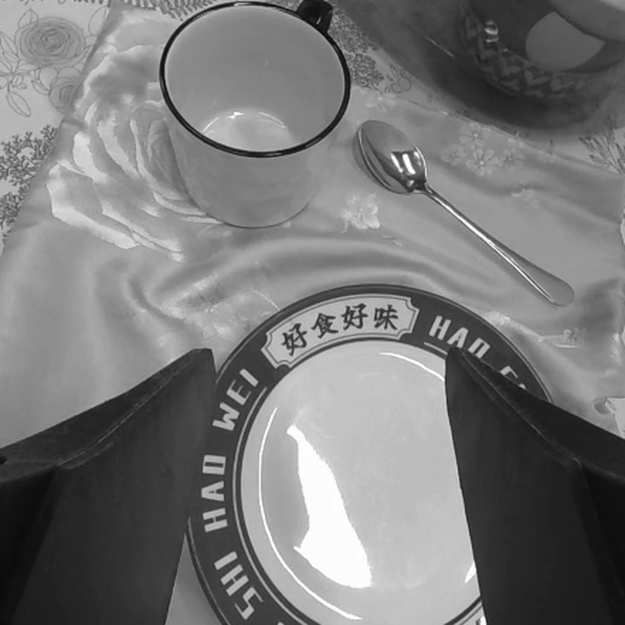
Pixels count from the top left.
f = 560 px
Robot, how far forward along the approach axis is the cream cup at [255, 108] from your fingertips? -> approximately 219mm
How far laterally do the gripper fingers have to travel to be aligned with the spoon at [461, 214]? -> right: 81mm
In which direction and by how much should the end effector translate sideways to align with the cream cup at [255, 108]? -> left: 47mm
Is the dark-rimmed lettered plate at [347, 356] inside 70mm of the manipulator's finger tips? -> no
